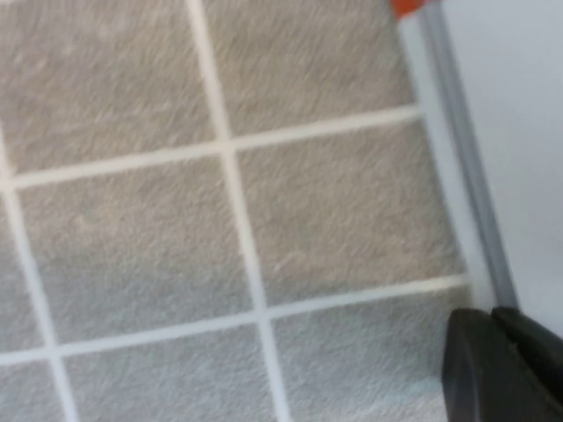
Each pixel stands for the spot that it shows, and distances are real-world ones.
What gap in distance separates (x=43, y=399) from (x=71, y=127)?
0.07 m

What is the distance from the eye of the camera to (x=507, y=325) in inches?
4.04

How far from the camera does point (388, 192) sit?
0.13 meters

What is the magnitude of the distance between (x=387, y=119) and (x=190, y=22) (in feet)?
0.17

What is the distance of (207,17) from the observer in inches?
4.86

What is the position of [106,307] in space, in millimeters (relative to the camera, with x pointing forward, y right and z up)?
(133, -43, -22)

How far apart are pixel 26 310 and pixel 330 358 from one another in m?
0.08

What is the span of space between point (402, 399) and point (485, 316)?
1.51 inches

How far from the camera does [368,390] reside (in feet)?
0.44

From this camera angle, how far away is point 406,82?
12.4cm

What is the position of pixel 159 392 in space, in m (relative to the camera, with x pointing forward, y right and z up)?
(0.135, -0.030, -0.044)

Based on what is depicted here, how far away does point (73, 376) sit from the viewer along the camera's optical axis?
135mm

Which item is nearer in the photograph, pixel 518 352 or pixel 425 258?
pixel 518 352

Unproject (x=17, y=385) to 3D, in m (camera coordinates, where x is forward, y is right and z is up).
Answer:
(0.136, -0.066, -0.043)

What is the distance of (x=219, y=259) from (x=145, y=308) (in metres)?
0.02

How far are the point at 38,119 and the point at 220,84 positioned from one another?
0.04m

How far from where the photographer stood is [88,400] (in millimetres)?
136

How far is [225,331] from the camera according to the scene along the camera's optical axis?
13.3 cm

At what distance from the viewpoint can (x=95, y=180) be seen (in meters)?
0.13

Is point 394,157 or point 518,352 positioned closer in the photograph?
point 518,352
